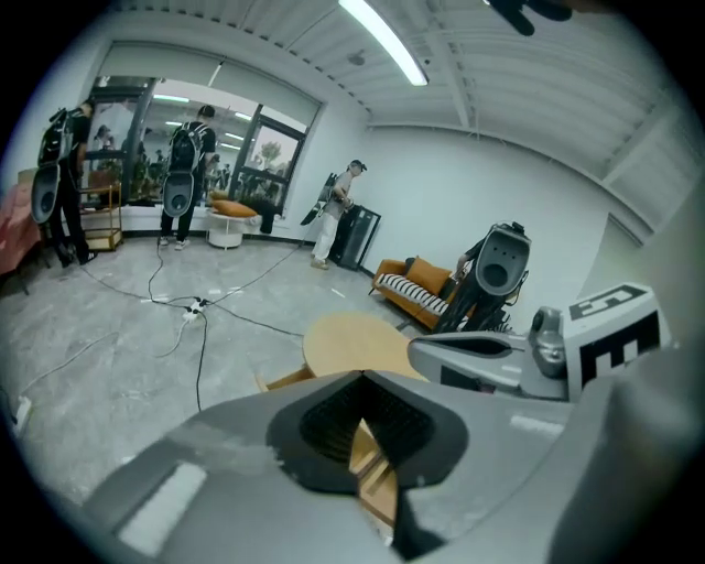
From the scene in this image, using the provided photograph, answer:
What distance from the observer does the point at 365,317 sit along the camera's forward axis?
0.78 metres

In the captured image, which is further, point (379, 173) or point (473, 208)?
point (379, 173)

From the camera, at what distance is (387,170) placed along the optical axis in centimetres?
231.7

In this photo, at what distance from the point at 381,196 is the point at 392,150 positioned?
0.82 metres

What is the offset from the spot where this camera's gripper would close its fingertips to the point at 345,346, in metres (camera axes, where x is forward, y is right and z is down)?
(0.462, -0.049, 0.160)

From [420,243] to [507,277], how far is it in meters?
1.43

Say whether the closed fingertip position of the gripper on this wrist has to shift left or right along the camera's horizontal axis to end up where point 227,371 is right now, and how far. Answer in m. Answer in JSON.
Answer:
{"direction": "left", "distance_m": 0.658}

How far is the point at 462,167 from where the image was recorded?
1.65m

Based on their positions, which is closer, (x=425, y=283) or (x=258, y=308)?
(x=258, y=308)

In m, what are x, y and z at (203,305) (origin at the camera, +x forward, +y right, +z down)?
(0.881, -1.033, 0.128)

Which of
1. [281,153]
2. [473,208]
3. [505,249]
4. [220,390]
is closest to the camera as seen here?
[220,390]

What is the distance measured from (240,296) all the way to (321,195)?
67.04 inches

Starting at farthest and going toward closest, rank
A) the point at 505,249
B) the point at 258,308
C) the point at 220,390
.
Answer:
1. the point at 258,308
2. the point at 505,249
3. the point at 220,390

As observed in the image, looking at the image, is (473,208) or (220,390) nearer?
(220,390)

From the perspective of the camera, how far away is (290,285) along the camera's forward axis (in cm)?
161.3

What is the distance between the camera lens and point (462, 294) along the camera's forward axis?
44.83 inches

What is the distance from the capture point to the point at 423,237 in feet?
6.93

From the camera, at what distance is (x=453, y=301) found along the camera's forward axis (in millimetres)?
1209

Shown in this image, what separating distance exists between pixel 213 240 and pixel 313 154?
193.9 cm

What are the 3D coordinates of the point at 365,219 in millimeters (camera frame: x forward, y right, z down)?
(2415, 128, -1017)

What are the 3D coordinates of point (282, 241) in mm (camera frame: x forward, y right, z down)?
(2682, -1283, -777)

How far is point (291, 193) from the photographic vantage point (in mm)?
2389

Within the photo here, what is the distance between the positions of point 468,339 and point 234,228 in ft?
8.43

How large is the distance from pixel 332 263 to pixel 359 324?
2033mm

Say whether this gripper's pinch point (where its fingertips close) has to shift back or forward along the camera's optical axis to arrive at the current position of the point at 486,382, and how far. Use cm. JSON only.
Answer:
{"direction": "back", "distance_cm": 2.1}

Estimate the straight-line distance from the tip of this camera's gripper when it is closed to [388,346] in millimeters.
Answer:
586

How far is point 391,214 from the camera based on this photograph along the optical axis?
7.785ft
